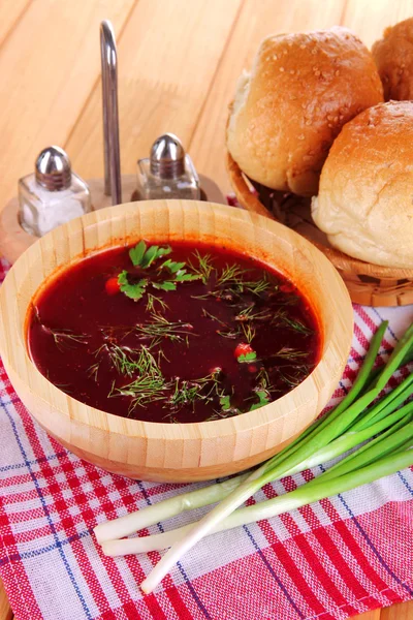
Q: How far is the metal shaker cap seen at (167, 157) from me, looking through this camera?
A) 367 mm B) 782 mm
A: B)
Q: Could you check which is nearer to the camera, the point at (386, 494) or the point at (25, 193)?
A) the point at (386, 494) B) the point at (25, 193)
A: A)
Q: What's the depth to the golden brown bun seen at (299, 105)?
A) 729 mm B) 1247 mm
A: A)
